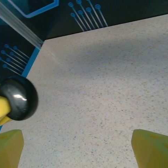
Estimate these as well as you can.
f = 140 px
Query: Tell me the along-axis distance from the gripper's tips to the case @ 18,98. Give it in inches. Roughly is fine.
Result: 2
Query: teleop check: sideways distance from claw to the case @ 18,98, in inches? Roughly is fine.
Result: left by 2
